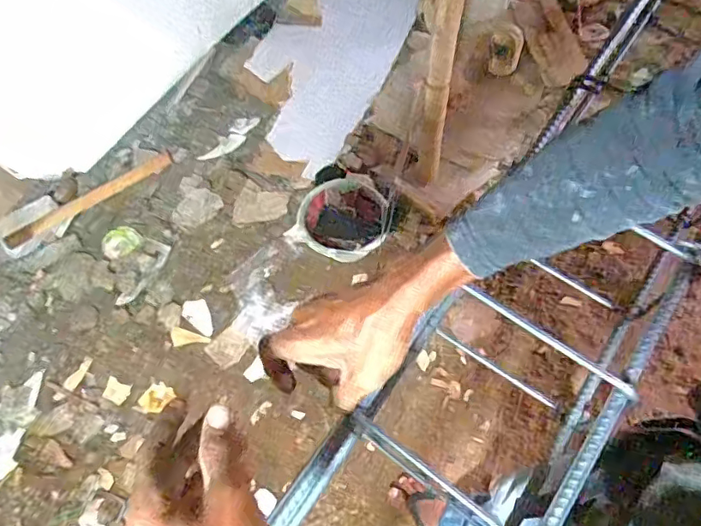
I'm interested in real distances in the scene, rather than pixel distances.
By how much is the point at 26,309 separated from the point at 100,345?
0.285 meters

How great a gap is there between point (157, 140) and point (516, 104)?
125.2 cm

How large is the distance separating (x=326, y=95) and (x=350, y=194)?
593mm

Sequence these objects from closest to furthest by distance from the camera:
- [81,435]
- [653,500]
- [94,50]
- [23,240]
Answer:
[653,500] → [81,435] → [23,240] → [94,50]

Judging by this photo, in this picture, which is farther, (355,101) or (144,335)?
(355,101)

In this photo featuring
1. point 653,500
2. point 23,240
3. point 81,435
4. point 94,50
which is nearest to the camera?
point 653,500

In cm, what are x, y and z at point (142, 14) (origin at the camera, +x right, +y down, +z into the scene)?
(-76.1, -91.2, 195.5)

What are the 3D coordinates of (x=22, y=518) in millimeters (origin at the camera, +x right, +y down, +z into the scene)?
(-859, 670, 1398)

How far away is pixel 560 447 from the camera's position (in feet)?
1.996

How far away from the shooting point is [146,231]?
1.772 metres

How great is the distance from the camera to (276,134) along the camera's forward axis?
1904 millimetres

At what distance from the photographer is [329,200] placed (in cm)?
154.5

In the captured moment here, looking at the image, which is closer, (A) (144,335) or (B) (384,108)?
(A) (144,335)

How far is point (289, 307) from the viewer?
159.2 centimetres

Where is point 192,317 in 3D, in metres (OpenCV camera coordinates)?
(-0.480, 0.165, 1.620)

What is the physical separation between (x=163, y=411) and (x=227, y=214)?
64.7 cm

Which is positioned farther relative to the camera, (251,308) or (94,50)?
(94,50)

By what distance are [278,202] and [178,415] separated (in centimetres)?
73.2

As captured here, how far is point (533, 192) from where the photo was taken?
0.377 metres

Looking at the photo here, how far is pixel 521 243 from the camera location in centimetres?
39.1

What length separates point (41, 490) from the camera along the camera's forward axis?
1425mm

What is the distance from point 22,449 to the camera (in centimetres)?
146.9

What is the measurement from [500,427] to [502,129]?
0.965m
